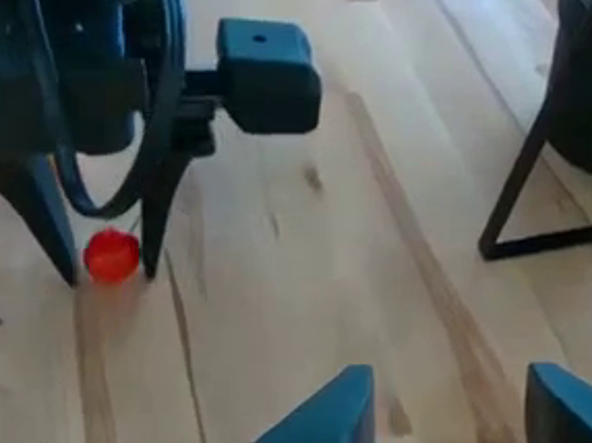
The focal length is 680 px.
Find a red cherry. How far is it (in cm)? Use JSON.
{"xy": [110, 255], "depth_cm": 30.2}
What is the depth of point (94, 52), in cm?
20.4
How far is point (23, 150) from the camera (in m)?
0.217
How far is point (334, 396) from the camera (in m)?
0.093
